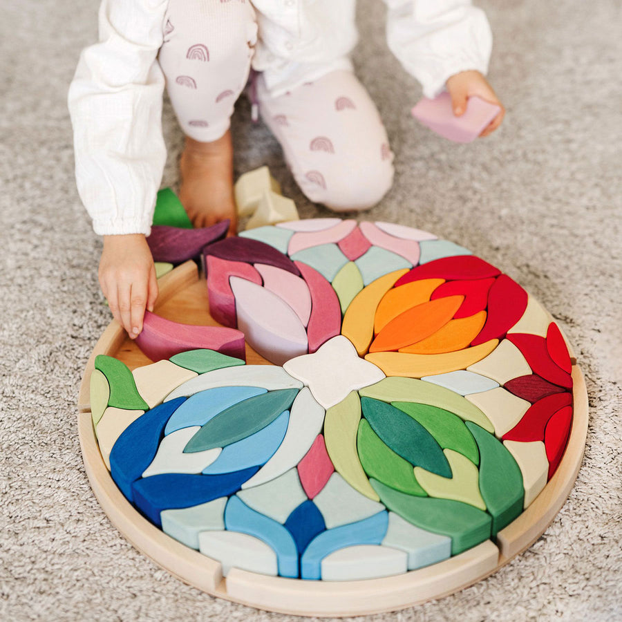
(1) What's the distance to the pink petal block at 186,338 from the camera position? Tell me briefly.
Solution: Looking through the camera, the pink petal block at 186,338 is about 103.2 cm away.
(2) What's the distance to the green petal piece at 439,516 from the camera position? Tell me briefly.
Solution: Looking through the camera, the green petal piece at 439,516 is about 89.1 cm away.
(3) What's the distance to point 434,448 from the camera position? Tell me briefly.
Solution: Looking through the camera, point 434,448 is about 94.0 cm away.
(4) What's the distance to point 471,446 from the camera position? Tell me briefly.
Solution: Looking through the camera, point 471,446 is about 94.3 cm away.
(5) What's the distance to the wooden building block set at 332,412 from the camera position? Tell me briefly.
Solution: Looking through the camera, the wooden building block set at 332,412 is about 96.8 cm away.
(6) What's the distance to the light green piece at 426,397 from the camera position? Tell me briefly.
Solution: Looking through the camera, the light green piece at 426,397 is about 98.1 cm away.
